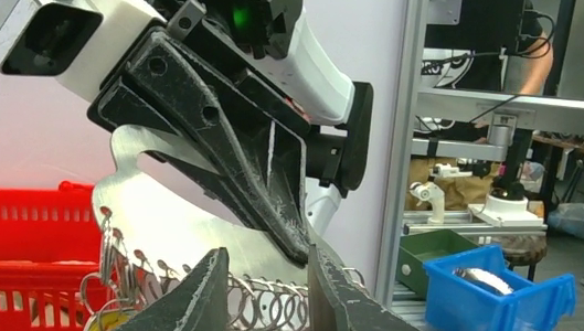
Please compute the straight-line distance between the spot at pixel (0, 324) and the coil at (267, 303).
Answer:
Just about 41.4 centimetres.
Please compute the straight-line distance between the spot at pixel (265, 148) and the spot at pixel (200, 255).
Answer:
Just about 9.1 centimetres.
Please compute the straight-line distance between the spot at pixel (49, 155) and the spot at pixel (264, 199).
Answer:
Just about 63.2 centimetres.
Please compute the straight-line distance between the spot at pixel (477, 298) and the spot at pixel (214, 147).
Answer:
Just about 65.1 centimetres.
